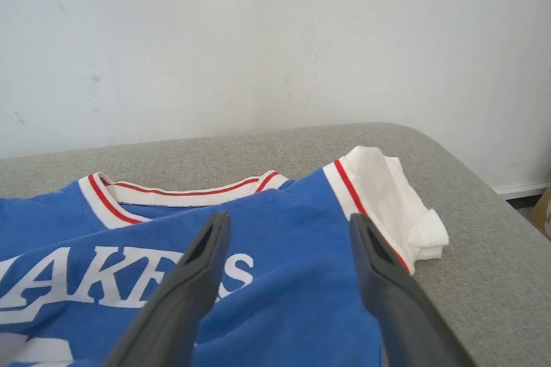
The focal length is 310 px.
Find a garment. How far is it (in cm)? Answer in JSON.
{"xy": [35, 278], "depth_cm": 17.2}
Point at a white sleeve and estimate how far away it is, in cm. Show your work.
Pixel: (372, 188)
Edge pixels: (348, 154), (422, 258)
Apparent size = sqrt((422 - 348)^2 + (258 - 154)^2) = 128 px
Physical size ≈ 9.5 cm
Distance = focal length * physical size / apparent size = 310 * 9.5 / 128 = 23.0 cm
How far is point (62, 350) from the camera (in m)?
0.17
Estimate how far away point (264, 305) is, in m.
0.18
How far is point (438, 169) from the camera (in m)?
0.34
